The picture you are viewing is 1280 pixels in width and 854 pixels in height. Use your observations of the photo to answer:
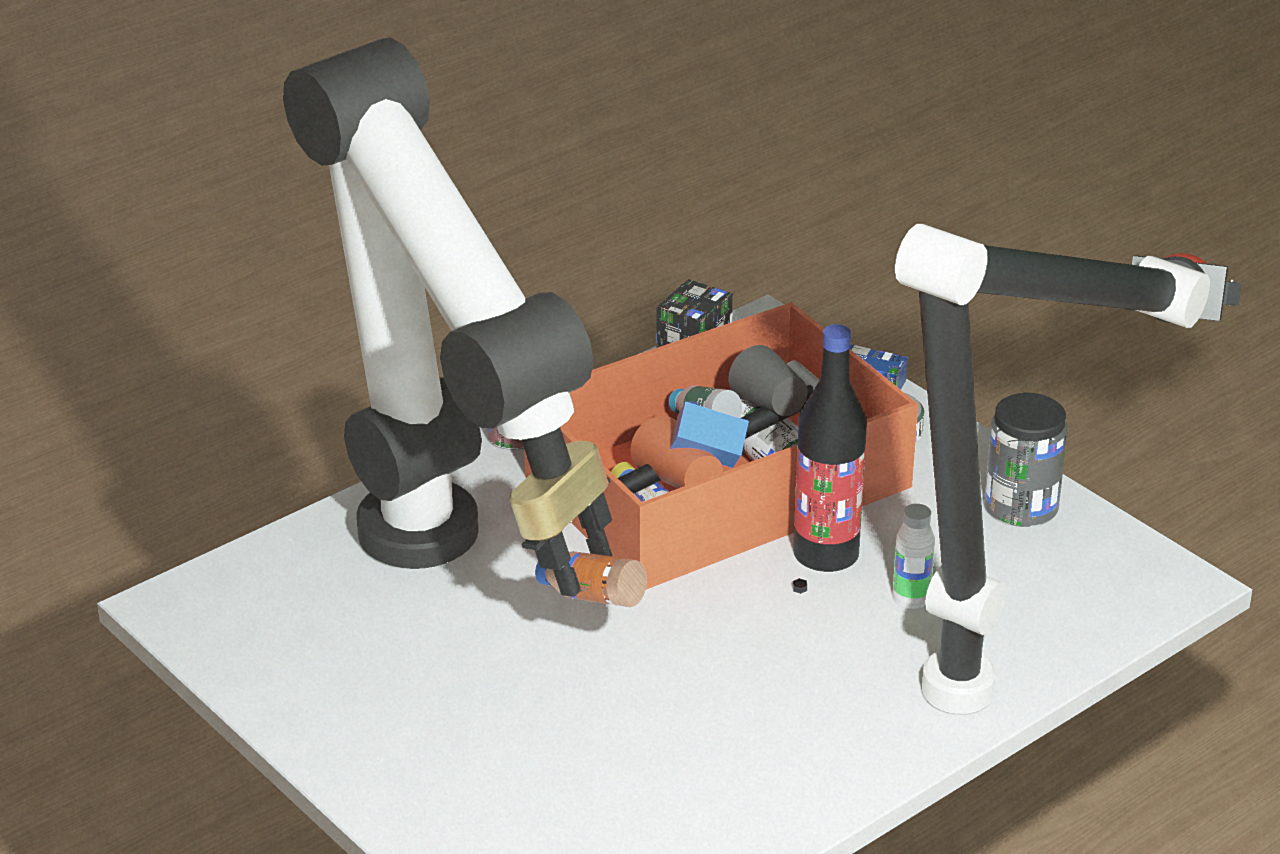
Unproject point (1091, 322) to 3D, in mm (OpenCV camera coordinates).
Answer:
(781, -181, 4739)

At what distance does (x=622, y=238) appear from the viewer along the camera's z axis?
16.299 ft

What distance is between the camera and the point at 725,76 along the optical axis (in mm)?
5482

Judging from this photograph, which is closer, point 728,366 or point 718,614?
point 718,614

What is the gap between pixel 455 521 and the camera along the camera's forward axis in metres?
3.138

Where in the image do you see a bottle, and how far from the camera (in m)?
(830, 464), 3.032 m

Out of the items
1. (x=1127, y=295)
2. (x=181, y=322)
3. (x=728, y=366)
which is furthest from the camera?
(x=181, y=322)

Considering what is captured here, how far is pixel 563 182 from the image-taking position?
5.134 metres

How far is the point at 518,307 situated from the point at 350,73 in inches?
12.52

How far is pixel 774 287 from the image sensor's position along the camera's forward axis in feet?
15.850

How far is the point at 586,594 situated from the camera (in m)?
2.889

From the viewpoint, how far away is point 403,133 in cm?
285.5

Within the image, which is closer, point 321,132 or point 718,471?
point 321,132

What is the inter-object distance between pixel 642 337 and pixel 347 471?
0.613 m

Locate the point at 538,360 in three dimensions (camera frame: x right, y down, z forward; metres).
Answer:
(-0.102, -0.067, 2.743)

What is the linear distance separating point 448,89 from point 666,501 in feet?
8.355

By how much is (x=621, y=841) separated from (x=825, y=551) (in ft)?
1.631

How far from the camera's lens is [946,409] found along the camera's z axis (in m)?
2.637
